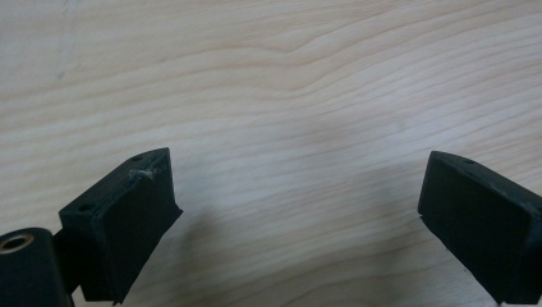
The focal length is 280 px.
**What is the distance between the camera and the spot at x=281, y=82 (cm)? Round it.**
Its depth is about 14 cm.

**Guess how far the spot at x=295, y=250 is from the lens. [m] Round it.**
I'd say 0.10 m.

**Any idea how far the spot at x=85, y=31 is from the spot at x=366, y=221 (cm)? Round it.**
18 cm or so.

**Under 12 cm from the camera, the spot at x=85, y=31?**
No.

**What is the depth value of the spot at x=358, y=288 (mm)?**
It's about 94 mm away.

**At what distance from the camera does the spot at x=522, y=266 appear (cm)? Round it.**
Somewhere near 6 cm.

